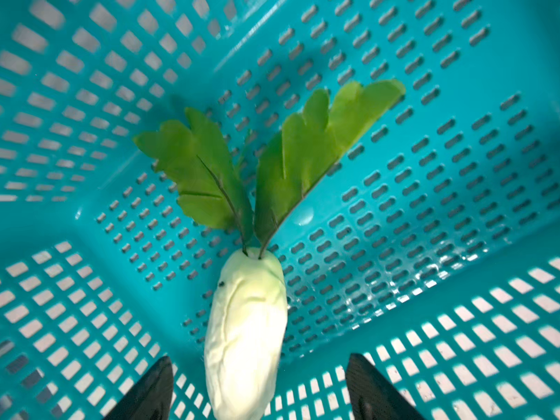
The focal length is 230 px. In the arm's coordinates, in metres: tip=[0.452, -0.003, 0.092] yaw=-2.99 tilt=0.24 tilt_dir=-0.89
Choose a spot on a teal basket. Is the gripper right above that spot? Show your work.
Teal basket: pixel (439, 251)
Where the gripper would land: (265, 310)
Error right in the picture ~ 0.109 m
Error up in the picture ~ 0.022 m
Picture right, in the arm's axes = (cos(yaw), sin(yaw)) = (cos(-2.99), sin(-2.99)) = (-0.989, -0.151)
Picture up, in the arm's axes = (-sin(yaw), cos(yaw)) = (0.151, -0.989)
Move = error right * picture right + error up * picture up = 0.109 * (-0.989, -0.151) + 0.022 * (0.151, -0.989) = (-0.104, -0.038) m
Target = tip + move = (0.452, -0.003) + (-0.104, -0.038) = (0.348, -0.041) m
Distance to move = sqrt((-0.104)**2 + (-0.038)**2) = 0.111 m
Lined up (within 0.02 m)? 0.111 >= 0.02, so no
